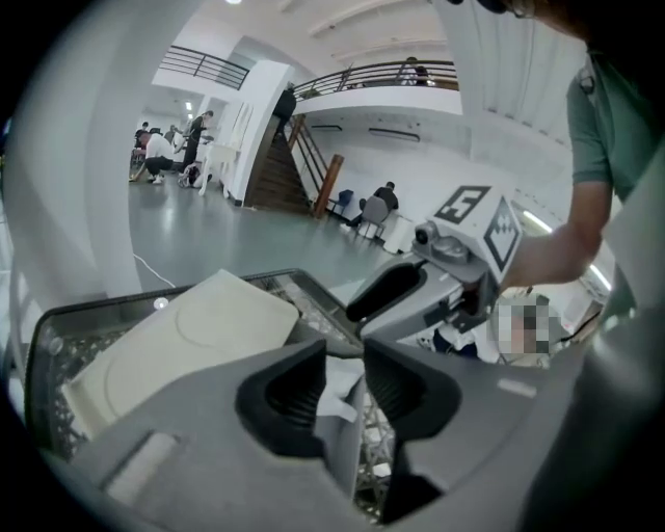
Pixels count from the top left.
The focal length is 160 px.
Which is farther away in this picture, the point at 235,233 or the point at 292,122?
the point at 292,122
I'd like the distance from the camera to the point at 399,307.
0.14m
what's the real distance the point at 399,307 to the point at 299,126
4.80m
Depth-wise, how much farther is the point at 431,187 than the point at 417,293?
2.64m
Checking: how far is the point at 392,213 from the point at 431,187?
1.00m
What depth does the camera see the point at 299,126 at?
3.14m
